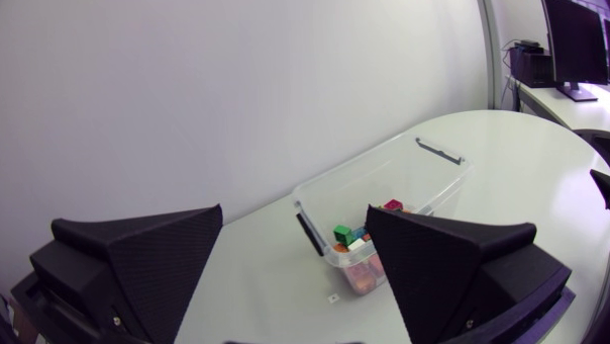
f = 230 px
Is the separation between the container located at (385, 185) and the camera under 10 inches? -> no
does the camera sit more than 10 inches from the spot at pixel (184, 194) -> yes
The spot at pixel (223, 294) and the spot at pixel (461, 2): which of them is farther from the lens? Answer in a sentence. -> Seen from the camera, of the spot at pixel (223, 294) and the spot at pixel (461, 2) the further one is the spot at pixel (461, 2).
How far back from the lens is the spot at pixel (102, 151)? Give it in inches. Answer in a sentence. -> The spot at pixel (102, 151) is at a depth of 17.0 inches.
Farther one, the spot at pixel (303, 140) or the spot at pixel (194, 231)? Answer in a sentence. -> Checking the spot at pixel (303, 140) against the spot at pixel (194, 231), the farther from the camera turns out to be the spot at pixel (303, 140).
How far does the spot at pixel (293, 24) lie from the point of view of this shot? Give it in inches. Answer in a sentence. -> From the lens, the spot at pixel (293, 24) is about 20.4 inches away.
